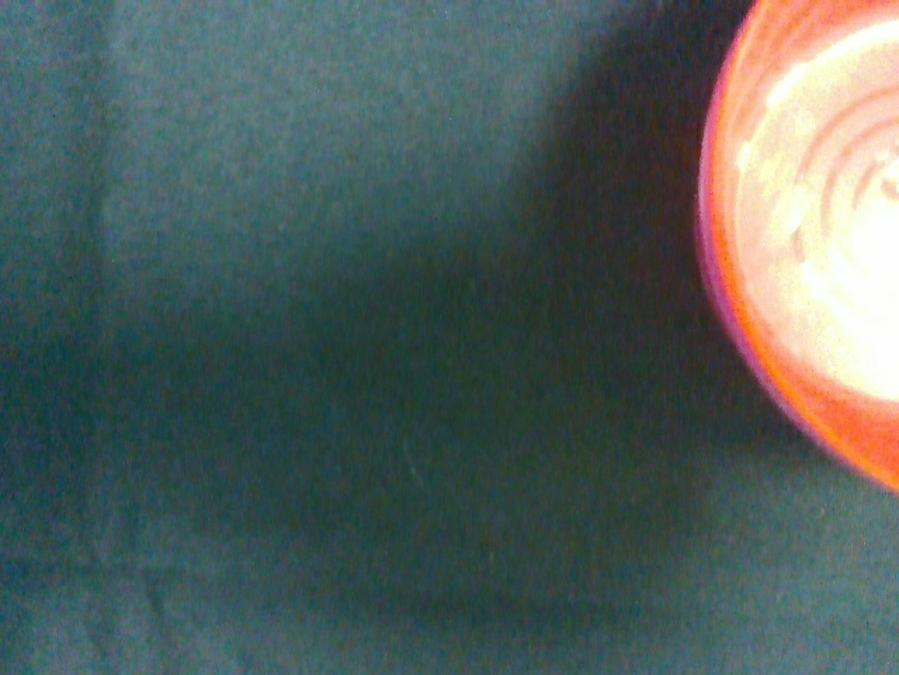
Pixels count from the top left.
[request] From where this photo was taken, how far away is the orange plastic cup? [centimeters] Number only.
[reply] 19.6
